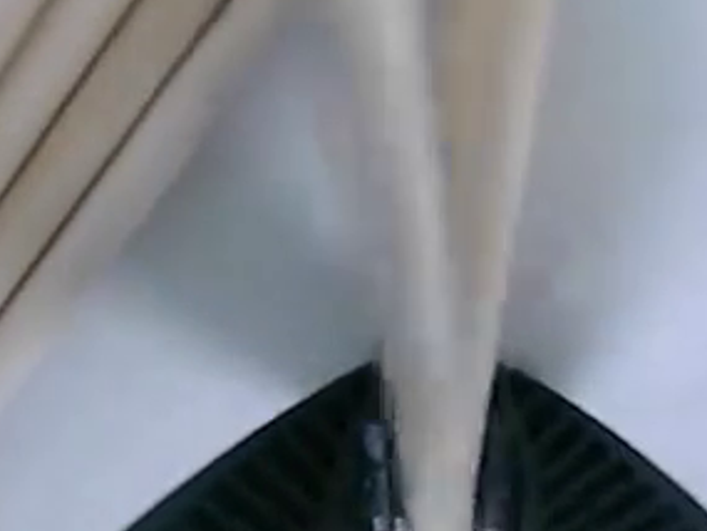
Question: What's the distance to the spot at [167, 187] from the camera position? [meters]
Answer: Estimated at 0.121 meters.

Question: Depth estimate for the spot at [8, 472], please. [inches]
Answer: Estimated at 5.5 inches.

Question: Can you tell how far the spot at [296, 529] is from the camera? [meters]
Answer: Maybe 0.106 meters.

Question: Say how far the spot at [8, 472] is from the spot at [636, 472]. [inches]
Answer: I'd say 3.0 inches.

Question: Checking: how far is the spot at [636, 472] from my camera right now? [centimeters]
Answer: 10.7 centimeters, roughly.

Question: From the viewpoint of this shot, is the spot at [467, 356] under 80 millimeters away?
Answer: no

